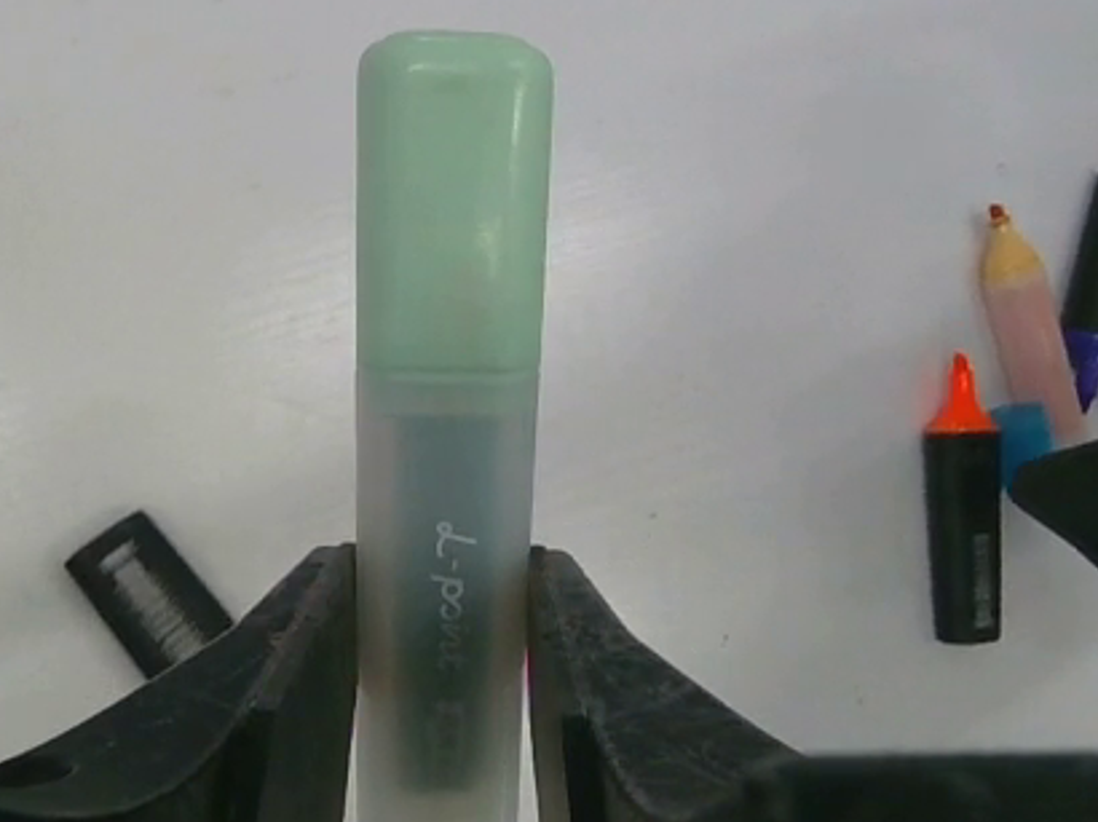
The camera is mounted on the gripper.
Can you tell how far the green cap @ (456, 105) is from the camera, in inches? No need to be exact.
The depth of the green cap @ (456, 105) is 5 inches.
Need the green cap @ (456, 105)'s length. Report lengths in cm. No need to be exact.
The actual length of the green cap @ (456, 105) is close to 4 centimeters.
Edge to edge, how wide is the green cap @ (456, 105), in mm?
For the green cap @ (456, 105), the width is 22 millimeters.
